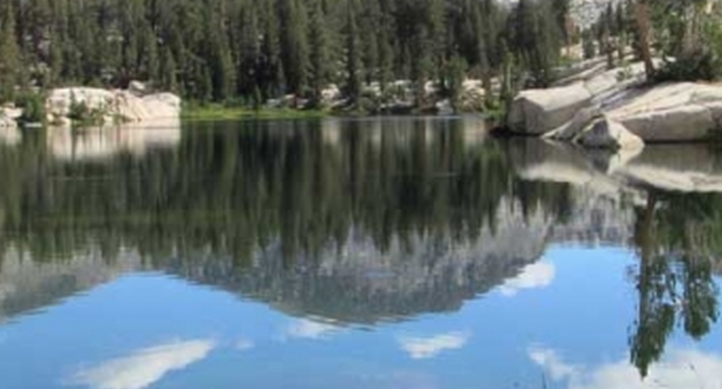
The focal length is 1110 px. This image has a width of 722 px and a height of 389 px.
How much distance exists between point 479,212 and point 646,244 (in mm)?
9733

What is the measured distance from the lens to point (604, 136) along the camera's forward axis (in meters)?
72.6

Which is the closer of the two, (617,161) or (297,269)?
(297,269)

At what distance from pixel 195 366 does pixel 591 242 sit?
17004 millimetres

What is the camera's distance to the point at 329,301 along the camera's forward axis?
24747mm

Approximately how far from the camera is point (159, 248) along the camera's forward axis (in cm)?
3308

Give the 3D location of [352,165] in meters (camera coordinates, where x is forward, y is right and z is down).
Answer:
(62.81, -0.46, -1.62)

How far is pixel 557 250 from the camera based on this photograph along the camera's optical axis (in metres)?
31.5

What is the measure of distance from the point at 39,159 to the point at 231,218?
36.7 meters

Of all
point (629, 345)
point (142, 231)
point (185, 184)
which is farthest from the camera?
point (185, 184)

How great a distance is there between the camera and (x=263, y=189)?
50.5m

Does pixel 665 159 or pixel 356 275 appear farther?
pixel 665 159

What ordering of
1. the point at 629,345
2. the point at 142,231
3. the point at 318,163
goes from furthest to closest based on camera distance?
the point at 318,163 > the point at 142,231 > the point at 629,345

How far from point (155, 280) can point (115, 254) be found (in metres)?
4.50

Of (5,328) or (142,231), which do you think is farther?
(142,231)

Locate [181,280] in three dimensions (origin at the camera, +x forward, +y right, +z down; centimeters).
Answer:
(2792, -448, 214)

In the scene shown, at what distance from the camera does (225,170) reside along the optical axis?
6142 centimetres

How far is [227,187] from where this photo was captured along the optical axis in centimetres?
5154

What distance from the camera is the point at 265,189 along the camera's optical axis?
50.5m

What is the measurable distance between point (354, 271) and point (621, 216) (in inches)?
509

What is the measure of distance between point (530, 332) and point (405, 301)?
14.0 feet

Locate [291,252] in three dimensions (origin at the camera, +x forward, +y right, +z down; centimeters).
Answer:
(3176, -198, 166)

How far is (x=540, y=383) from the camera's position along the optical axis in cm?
1685
